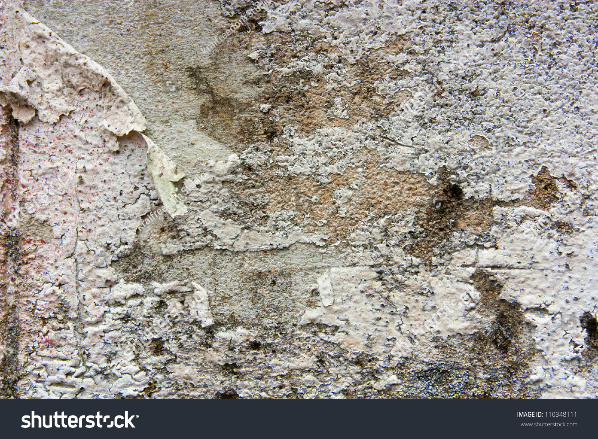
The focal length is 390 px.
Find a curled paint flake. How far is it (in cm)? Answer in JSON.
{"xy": [164, 178], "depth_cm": 26.6}
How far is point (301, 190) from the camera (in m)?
0.27
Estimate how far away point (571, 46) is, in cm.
26.3
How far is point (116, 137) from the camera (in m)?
0.27
